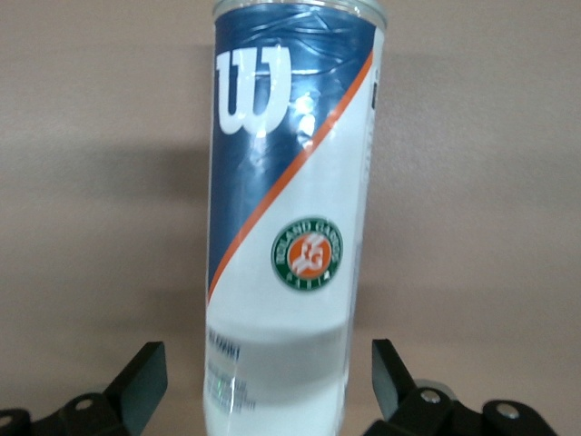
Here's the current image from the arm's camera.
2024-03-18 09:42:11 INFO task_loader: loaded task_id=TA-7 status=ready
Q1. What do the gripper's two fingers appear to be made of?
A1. They look like they are made of black plastic, with metal screws.

Q2. The spot at pixel (x=380, y=263) and the can at (x=290, y=228): which of them is farther from the lens?
A2. The spot at pixel (x=380, y=263).

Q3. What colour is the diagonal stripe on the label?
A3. Orange

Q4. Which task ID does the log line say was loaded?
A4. The log line says task ID TA-7 was loaded.

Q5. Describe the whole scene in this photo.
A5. A tall clear tube with a Wilson-style W and a Roland Garros Paris logo on its label is in the middle of the view, against a plain beige surface. Two dark gripper fingers reach in from the lower left and lower right, on either side of the tube.

